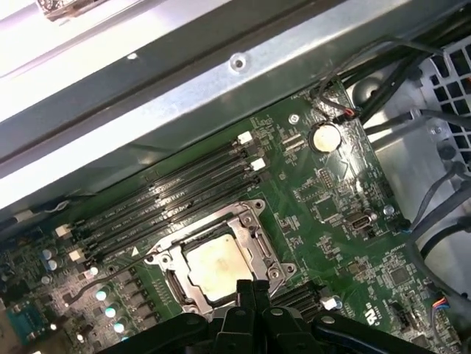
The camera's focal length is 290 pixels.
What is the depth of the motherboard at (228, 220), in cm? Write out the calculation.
Actual size: about 27.5 cm
Edge pixels: (43, 222), (406, 220)
Size in the image = sqrt((406 - 43)^2 + (222 - 220)^2) = 363 px
Depth = focal length * actual size / size in the image = 290 * 27.5 / 363 = 22.0 cm
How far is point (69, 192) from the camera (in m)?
0.19
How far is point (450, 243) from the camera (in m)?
0.24
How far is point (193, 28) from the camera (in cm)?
6.8
